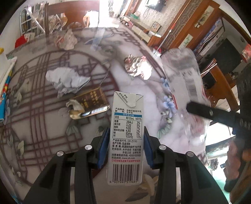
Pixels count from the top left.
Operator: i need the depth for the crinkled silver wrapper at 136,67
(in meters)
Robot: 0.254 m
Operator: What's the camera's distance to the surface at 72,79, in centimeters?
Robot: 17.0 cm
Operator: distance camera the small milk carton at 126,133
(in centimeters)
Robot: 9.9 cm
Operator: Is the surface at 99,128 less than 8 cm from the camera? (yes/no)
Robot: no
